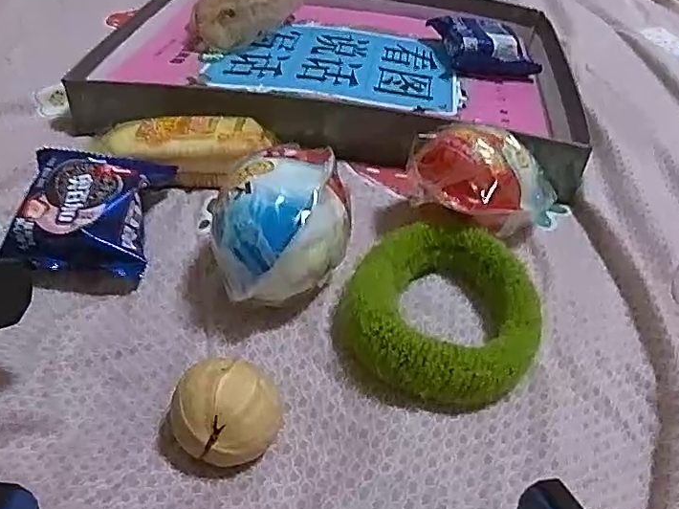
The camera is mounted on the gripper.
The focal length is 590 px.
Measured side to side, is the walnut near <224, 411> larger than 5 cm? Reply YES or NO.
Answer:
NO
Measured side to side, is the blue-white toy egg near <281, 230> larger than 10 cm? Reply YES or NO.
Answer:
NO
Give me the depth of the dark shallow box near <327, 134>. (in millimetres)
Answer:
300 mm
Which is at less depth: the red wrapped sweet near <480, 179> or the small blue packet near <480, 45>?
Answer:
The red wrapped sweet
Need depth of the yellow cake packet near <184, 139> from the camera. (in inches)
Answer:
10.8 in
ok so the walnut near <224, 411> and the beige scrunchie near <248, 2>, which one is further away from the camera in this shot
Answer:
The beige scrunchie
